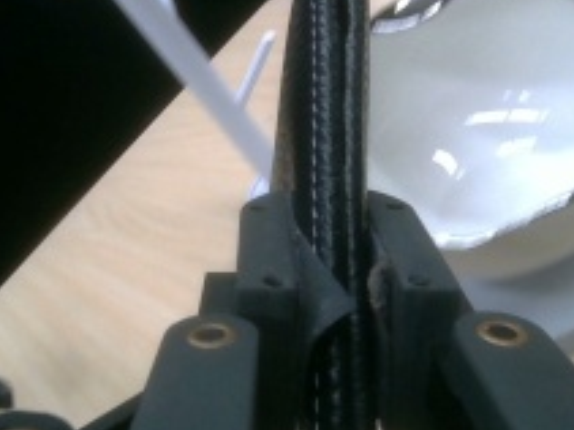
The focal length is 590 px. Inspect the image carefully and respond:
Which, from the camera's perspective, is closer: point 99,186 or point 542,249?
point 542,249

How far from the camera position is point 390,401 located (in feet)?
0.261

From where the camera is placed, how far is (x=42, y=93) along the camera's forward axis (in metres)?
1.074

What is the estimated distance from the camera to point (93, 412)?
371 mm

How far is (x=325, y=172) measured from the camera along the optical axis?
0.319 feet

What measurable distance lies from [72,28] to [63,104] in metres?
0.144

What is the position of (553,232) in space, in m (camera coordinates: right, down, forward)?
(0.097, 0.006, 0.219)

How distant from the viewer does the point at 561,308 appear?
0.808ft

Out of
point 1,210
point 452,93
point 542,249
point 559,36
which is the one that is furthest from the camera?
point 1,210

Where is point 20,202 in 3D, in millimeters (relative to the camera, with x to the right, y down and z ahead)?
(-501, -23, 1090)

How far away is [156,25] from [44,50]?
0.853 meters

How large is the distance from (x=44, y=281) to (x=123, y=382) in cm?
18.8

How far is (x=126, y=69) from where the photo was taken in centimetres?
117.3

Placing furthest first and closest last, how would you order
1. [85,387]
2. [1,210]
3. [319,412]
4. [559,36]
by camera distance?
[1,210], [85,387], [559,36], [319,412]

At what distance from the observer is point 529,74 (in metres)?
0.275

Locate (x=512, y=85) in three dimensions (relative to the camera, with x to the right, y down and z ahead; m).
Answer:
(0.106, -0.061, 0.281)

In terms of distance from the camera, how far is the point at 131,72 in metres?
1.184

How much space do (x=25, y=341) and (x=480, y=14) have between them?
0.406 m

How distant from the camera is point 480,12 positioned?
0.267 meters

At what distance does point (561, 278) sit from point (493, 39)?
0.112 m

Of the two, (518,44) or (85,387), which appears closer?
(518,44)

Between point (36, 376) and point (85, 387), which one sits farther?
point (36, 376)

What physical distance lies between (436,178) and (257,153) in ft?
0.419
